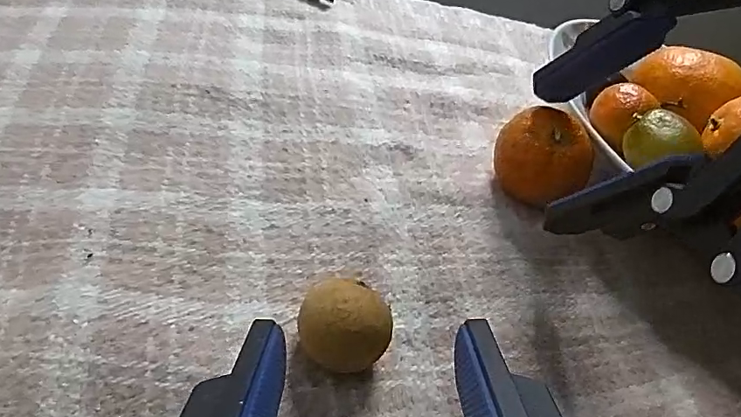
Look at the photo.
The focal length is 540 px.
Operator: Is the small dull yellow-brown fruit at (344,323) nearer to the camera than the table at (32,157), or the other way round?
Robot: The small dull yellow-brown fruit
Operator: Is the small dull yellow-brown fruit at (344,323)'s width under 0.04 m? Write 1 for yes and 0 for no.
Robot: 1
